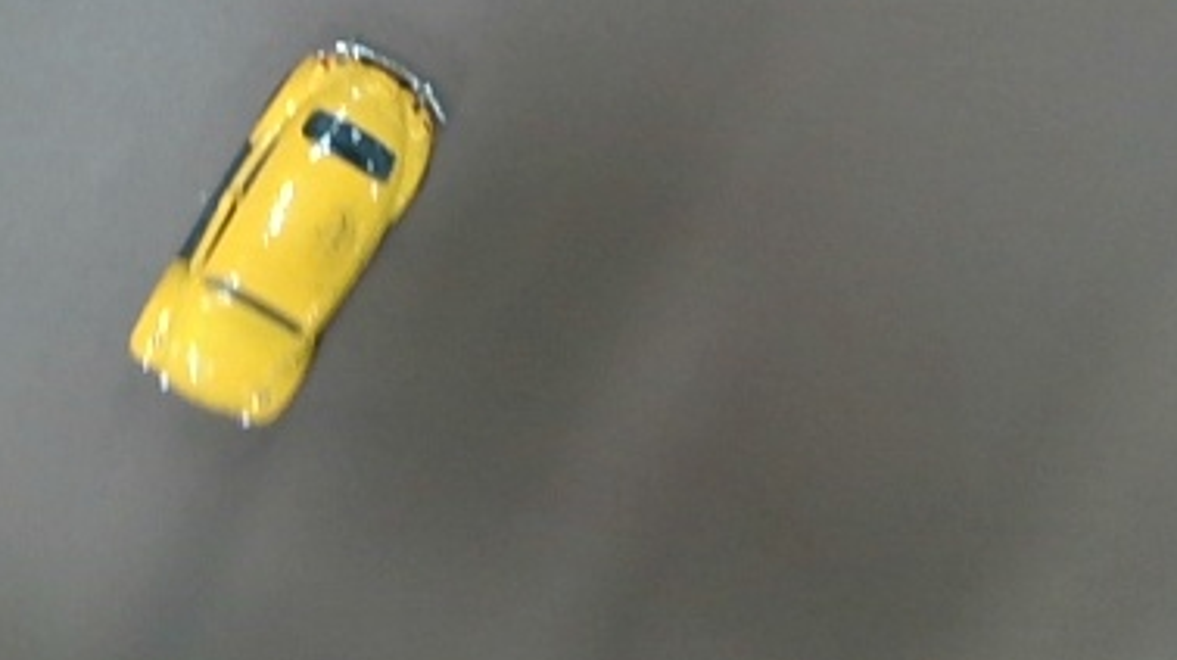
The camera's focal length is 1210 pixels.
I'm about to grab the car. How wide is it (cm)?
4.2
distance from camera to the car (cm)?
31.8
how long is the car actually, not in the image
Answer in cm.
10.7
